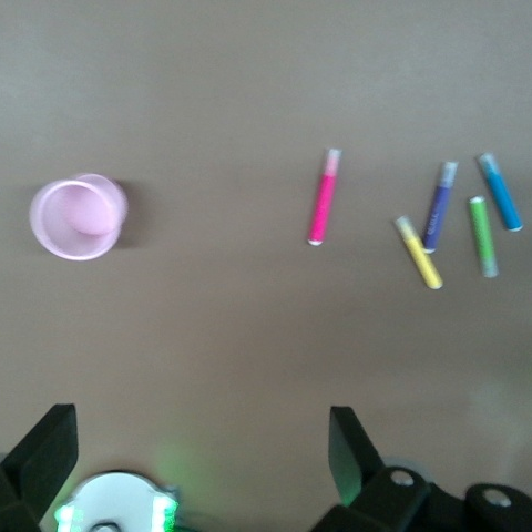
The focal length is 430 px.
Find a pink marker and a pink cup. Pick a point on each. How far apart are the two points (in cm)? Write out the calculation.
Pink marker: at (327, 187), depth ≈ 58.6 cm
Pink cup: at (78, 213), depth ≈ 55.9 cm
Difference in the image plane ≈ 33.3 cm
Depth difference = 58.6 - 55.9 = 2.7 cm
Total distance = sqrt(difference in the image plane^2 + depth difference^2) = sqrt(33.3^2 + 2.7^2) = 33.4 cm
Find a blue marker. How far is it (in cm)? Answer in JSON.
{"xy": [487, 161], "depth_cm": 60.4}
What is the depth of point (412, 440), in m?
0.759
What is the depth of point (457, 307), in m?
0.681
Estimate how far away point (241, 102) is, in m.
0.546
